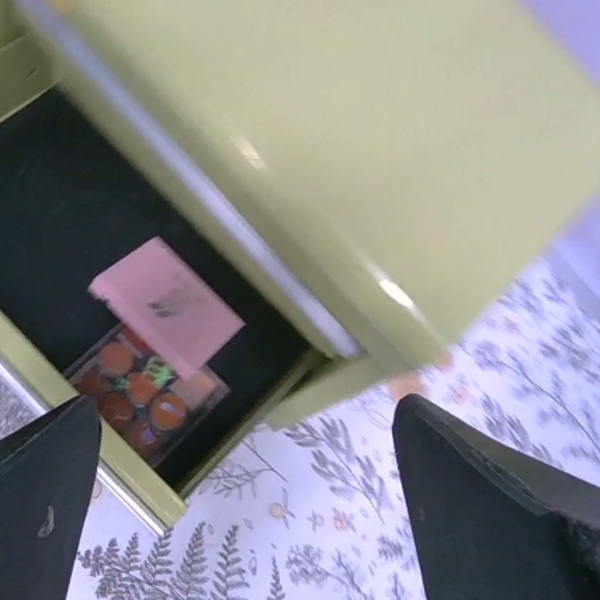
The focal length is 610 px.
From the camera's view, which side of the brown palette, left or right, is nearer to the gripper?
A. right
B. left
A
From the camera's view, which way should the gripper move to get away from the brown palette: left or right?
A. right
B. left
A
